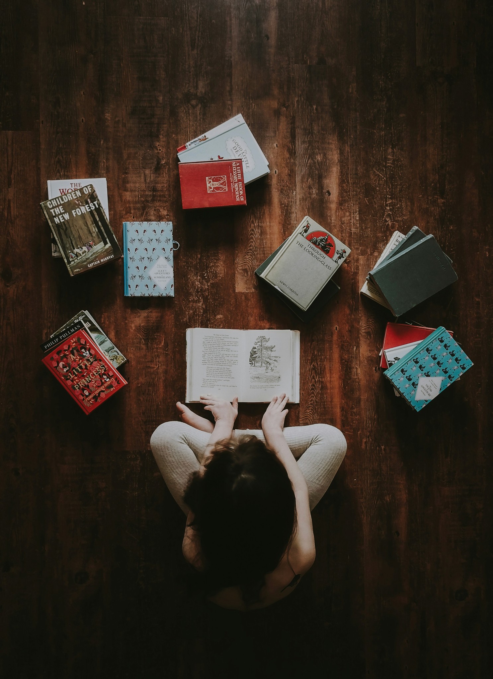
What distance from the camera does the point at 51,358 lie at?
1.47 m

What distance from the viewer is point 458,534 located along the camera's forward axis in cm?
158

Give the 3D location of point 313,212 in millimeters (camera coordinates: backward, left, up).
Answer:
(-1573, -253, 484)

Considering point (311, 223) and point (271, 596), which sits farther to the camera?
point (311, 223)

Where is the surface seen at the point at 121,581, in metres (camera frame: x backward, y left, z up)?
(-1.52, 0.46, -0.88)

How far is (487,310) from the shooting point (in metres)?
1.62

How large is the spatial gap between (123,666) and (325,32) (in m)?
2.45

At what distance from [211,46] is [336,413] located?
1449mm

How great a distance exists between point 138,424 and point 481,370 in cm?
133

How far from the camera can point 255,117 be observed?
1.56 meters

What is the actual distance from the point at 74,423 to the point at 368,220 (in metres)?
1.34

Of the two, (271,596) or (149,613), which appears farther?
(149,613)

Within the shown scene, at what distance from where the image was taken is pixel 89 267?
1.47 m

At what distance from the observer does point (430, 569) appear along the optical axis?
1.57 meters

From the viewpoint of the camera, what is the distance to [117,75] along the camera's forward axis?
5.04 feet

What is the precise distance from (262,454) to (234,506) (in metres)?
0.15

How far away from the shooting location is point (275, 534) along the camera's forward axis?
102 centimetres

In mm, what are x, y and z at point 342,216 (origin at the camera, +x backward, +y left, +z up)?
(-1581, -365, 469)

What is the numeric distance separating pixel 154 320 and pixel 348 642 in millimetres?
1397

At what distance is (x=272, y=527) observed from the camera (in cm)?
100
